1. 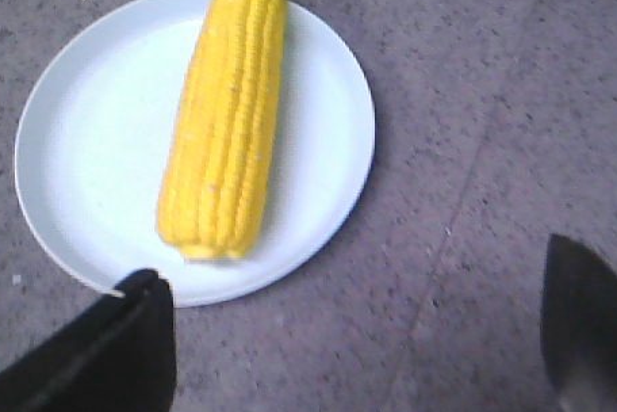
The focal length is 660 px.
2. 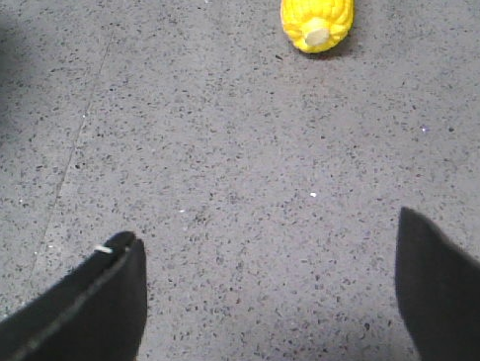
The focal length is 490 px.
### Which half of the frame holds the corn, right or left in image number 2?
right

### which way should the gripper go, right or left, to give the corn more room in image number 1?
right

